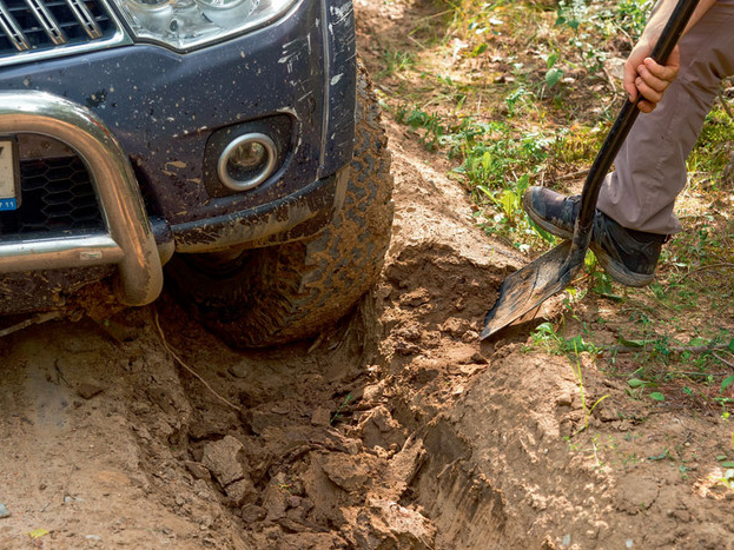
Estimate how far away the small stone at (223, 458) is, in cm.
257.6
